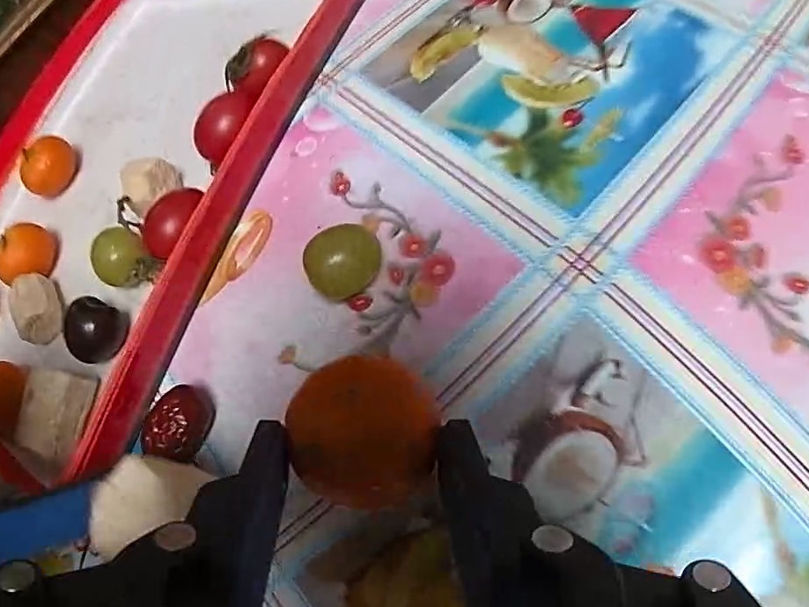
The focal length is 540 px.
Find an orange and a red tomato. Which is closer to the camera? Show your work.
Orange: at (363, 422), depth ≈ 10.9 cm
Red tomato: at (167, 219), depth ≈ 19.6 cm
Comparison: 10.9 < 19.6
Closer: orange
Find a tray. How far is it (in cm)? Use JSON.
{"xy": [128, 80], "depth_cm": 29.1}
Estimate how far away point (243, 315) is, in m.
0.200
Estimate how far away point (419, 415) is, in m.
0.112
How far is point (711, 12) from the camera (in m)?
0.173
